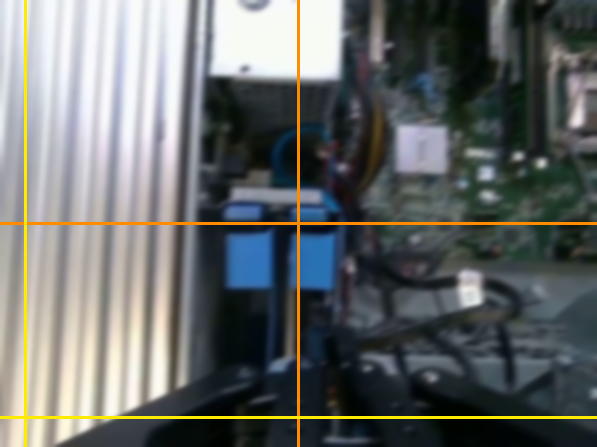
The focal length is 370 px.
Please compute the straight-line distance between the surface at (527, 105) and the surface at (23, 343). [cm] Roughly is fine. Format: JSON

{"answer_cm": 47}

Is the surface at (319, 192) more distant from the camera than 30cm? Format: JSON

{"answer": false}

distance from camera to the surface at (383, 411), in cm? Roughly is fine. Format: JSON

{"answer_cm": 9}

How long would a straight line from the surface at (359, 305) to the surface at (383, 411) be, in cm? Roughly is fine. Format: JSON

{"answer_cm": 24}

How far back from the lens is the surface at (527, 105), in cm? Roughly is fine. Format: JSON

{"answer_cm": 30}

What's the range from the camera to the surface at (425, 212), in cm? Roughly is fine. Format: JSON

{"answer_cm": 32}

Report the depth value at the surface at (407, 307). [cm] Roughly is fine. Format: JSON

{"answer_cm": 32}

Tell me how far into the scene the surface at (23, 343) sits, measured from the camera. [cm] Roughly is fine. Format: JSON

{"answer_cm": 33}

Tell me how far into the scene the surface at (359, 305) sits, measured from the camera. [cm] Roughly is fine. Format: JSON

{"answer_cm": 32}

